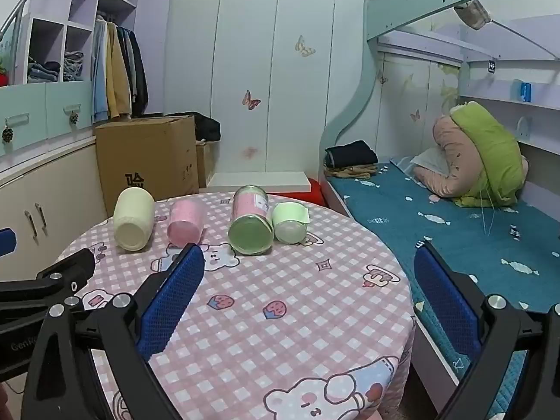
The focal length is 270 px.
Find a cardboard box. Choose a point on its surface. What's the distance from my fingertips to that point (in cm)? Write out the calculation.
Where the fingertips would meet: at (309, 246), depth ≈ 12.9 cm
Cardboard box: at (207, 151), depth ≈ 155.2 cm
Forward = object depth − fingertip depth = 155.2 − 12.9 = 142.3 cm
Right of the fingertips ≈ -60.7 cm
Down from the fingertips ≈ -16.6 cm
Total distance = √(forward² + right² + down²) = √(142.3² + (-60.7)² + (-16.6)²) = 155.6 cm
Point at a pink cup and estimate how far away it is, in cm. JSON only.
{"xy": [188, 215], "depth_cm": 39.0}
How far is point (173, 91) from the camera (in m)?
1.588
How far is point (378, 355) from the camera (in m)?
0.213
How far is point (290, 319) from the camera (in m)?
0.266
